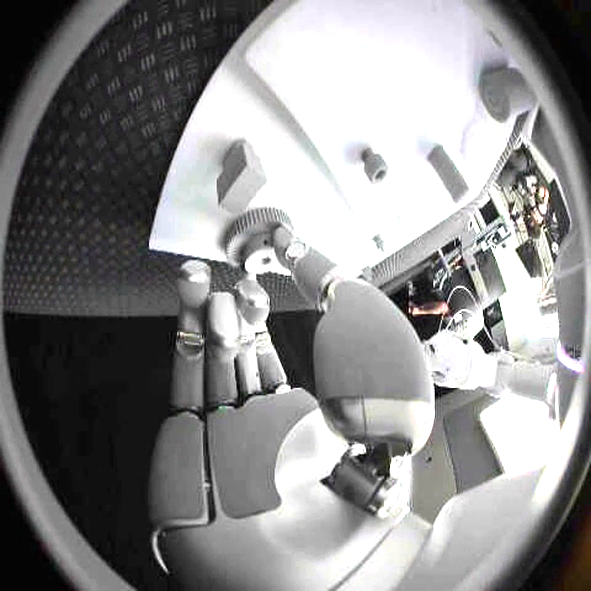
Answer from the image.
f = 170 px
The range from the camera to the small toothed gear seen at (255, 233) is 12.4 centimeters.
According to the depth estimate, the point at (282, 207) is 12.4 centimeters from the camera.
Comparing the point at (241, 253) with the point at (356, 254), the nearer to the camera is the point at (241, 253).
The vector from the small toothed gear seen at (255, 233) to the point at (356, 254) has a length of 19.1 centimeters.
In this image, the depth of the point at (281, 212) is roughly 12.5 centimeters.
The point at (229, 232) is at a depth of 12.6 centimeters.
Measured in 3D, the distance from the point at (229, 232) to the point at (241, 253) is 1.8 centimeters.
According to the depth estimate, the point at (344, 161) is 9.0 centimeters from the camera.
